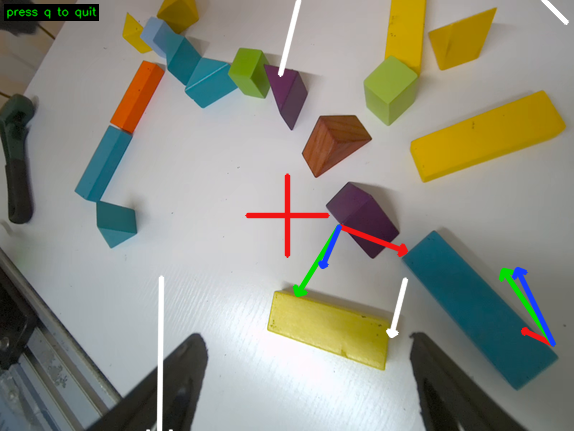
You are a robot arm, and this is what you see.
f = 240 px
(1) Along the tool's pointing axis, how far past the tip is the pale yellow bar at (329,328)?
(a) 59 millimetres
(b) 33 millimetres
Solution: (a) 59 millimetres
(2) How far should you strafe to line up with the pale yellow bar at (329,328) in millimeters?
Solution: right 18 millimetres
